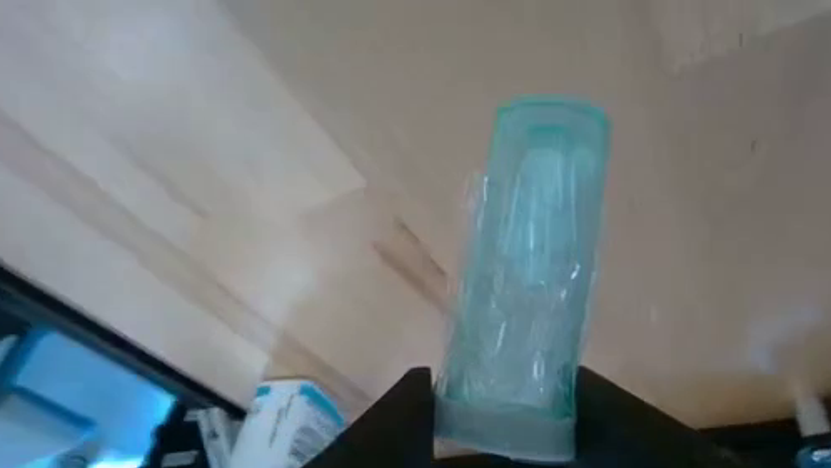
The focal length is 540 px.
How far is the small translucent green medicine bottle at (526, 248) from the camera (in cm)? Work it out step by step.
Actual size ~ 6.5 cm
Edges: (500, 454), (545, 99)
Size in the image = sqrt((545 - 500)**2 + (454 - 99)**2) = 358 px
Depth = focal length * actual size / size in the image = 540 * 6.5 / 358 = 9.8 cm
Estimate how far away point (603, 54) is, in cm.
13.2
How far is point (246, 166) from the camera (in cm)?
17.8
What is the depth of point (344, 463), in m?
0.066
